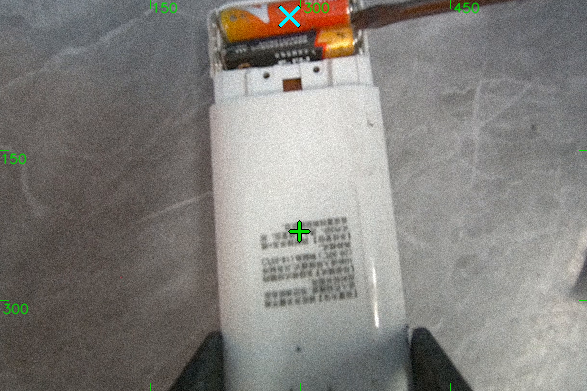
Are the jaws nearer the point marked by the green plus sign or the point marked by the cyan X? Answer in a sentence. The point marked by the green plus sign — that one's closer.
